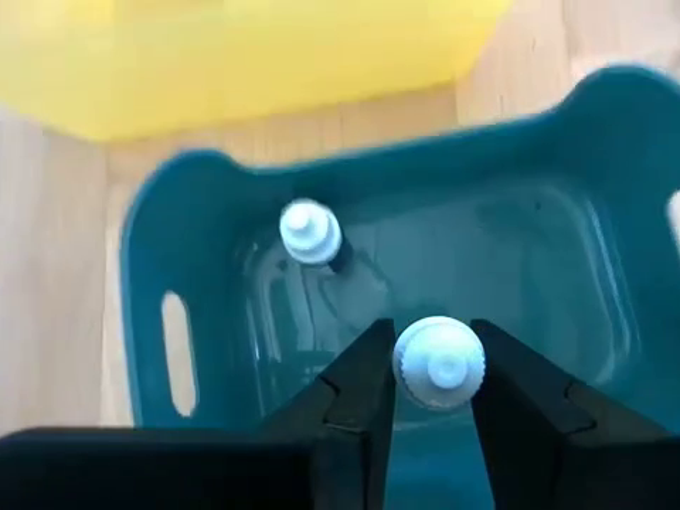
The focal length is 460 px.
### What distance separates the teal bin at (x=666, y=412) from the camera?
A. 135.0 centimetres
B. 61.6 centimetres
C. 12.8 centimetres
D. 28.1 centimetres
C. 12.8 centimetres

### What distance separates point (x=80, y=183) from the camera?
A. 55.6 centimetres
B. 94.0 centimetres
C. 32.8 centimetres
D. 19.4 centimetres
D. 19.4 centimetres

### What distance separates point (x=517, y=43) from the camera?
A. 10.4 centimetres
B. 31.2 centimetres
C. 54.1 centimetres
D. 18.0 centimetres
D. 18.0 centimetres

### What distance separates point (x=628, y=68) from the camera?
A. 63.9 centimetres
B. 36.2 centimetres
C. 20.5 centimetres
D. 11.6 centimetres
D. 11.6 centimetres

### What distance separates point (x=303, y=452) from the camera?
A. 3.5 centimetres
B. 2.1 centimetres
A. 3.5 centimetres

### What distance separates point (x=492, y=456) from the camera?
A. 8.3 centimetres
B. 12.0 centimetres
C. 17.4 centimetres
A. 8.3 centimetres

